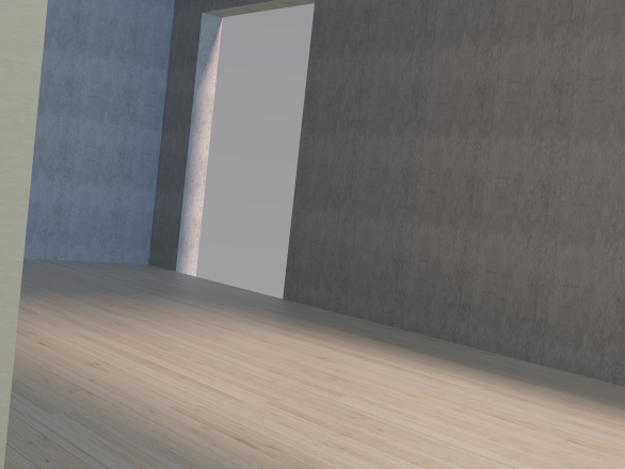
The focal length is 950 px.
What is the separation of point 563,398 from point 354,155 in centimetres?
244

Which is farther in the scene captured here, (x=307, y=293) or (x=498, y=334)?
(x=307, y=293)

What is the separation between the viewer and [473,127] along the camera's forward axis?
5161 millimetres

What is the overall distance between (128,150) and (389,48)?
279cm

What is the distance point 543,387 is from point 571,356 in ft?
1.82

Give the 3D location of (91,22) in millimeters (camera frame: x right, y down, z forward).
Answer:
(-1727, -1651, 7340)

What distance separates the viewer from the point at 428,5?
5484mm

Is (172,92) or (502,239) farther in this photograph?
(172,92)

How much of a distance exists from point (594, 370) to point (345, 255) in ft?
6.21

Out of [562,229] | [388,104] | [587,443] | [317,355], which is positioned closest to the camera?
[587,443]

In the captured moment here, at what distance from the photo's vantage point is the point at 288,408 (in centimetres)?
314

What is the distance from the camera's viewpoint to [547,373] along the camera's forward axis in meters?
4.48

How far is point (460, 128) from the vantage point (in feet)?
17.2

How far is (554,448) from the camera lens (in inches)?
119

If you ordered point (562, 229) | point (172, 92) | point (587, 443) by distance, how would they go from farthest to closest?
point (172, 92), point (562, 229), point (587, 443)

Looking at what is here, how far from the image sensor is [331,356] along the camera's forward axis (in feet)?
14.0

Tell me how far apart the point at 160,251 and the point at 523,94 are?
3750 mm

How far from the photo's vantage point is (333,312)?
5927mm

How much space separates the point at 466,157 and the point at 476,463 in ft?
8.89

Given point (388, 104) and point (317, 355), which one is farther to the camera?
point (388, 104)

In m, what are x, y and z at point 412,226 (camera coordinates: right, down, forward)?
(0.57, -0.05, 5.48)

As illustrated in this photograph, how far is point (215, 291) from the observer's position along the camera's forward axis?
21.0 ft

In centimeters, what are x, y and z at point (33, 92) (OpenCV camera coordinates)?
(-51, -26, 172)
